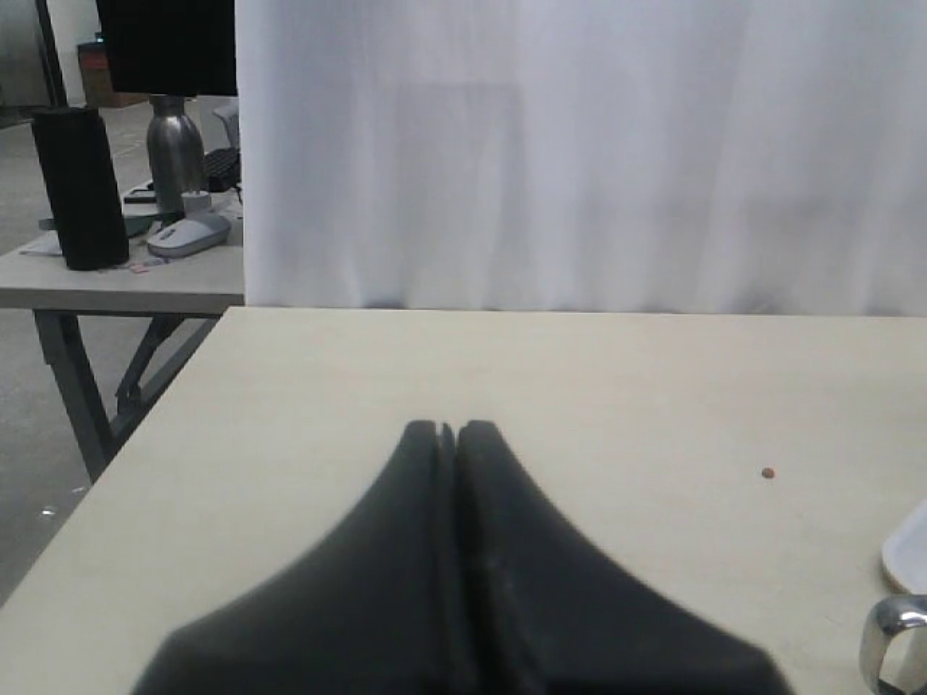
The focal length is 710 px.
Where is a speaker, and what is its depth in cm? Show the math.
Location: (73, 144)
Edges: (64, 109), (97, 268)
Apparent size = sqrt((97 - 64)^2 + (268 - 109)^2) = 162 px
Physical size ≈ 18.8 cm
Depth = focal length * physical size / apparent size = 710 * 18.8 / 162 = 82.4 cm
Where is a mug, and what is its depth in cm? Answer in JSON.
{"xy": [892, 616], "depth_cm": 30.6}
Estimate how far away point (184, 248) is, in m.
0.93
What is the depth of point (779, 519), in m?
0.44
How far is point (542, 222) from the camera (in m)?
0.67
